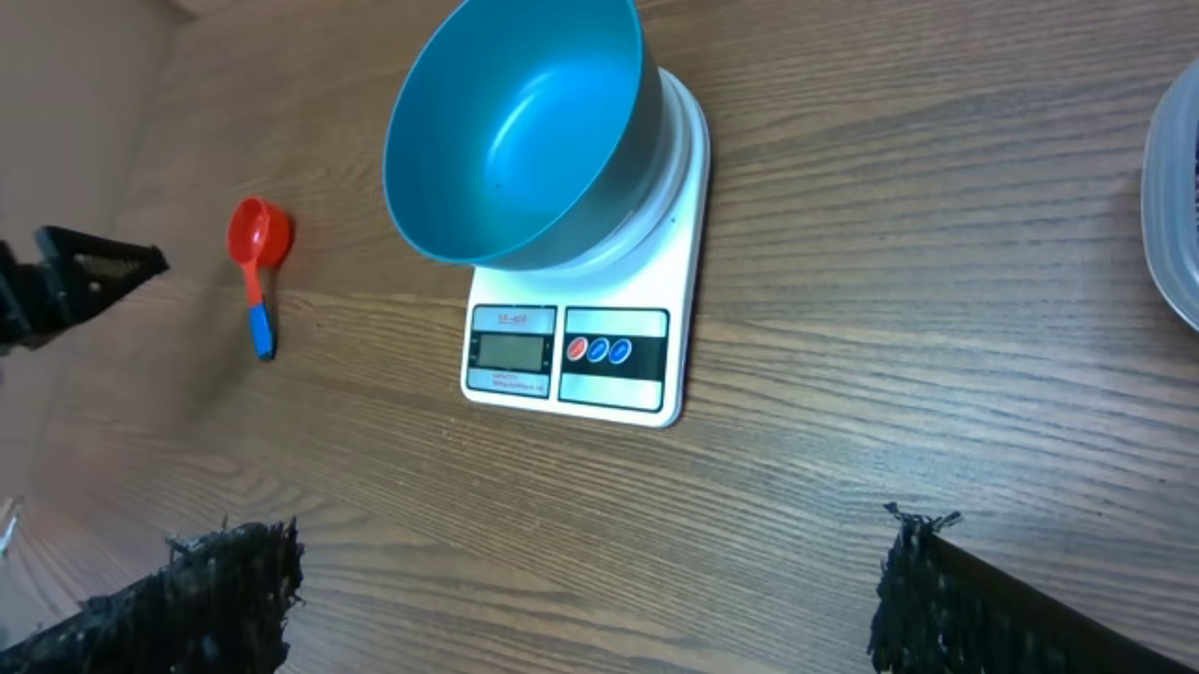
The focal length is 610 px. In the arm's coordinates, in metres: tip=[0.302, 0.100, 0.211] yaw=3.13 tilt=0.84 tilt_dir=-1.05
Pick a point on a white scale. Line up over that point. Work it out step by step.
White scale: pixel (581, 324)
Going straight down, the gripper lands at: (829, 521)
Error right in the picture ≈ -0.123 m
Error up in the picture ≈ 0.107 m
Picture right, in the arm's axes = (cos(yaw), sin(yaw)) = (cos(3.13), sin(3.13)) = (-1.000, 0.012)
Picture up, in the arm's axes = (-sin(yaw), cos(yaw)) = (-0.012, -1.000)
Move = error right · picture right + error up · picture up = -0.123 · (-1.000, 0.012) + 0.107 · (-0.012, -1.000) = (0.122, -0.108) m
Goal = tip + move = (0.302, 0.100) + (0.122, -0.108) = (0.424, -0.008) m
Distance to move = √(0.122² + (-0.108)²) = 0.163 m
Already lined up (within 0.02 m)? 0.163 ≥ 0.02, so no
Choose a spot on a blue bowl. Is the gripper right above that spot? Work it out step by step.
Blue bowl: pixel (527, 133)
Going straight down, the gripper lands at: (829, 521)
Error right in the picture ≈ -0.152 m
Error up in the picture ≈ 0.229 m
Picture right, in the arm's axes = (cos(yaw), sin(yaw)) = (cos(3.13), sin(3.13)) = (-1.000, 0.012)
Picture up, in the arm's axes = (-sin(yaw), cos(yaw)) = (-0.012, -1.000)
Move = error right · picture right + error up · picture up = -0.152 · (-1.000, 0.012) + 0.229 · (-0.012, -1.000) = (0.149, -0.231) m
Goal = tip + move = (0.302, 0.100) + (0.149, -0.231) = (0.451, -0.131) m
Distance to move = √(0.149² + (-0.231)²) = 0.275 m
Lined up (within 0.02 m)? 0.275 ≥ 0.02, so no
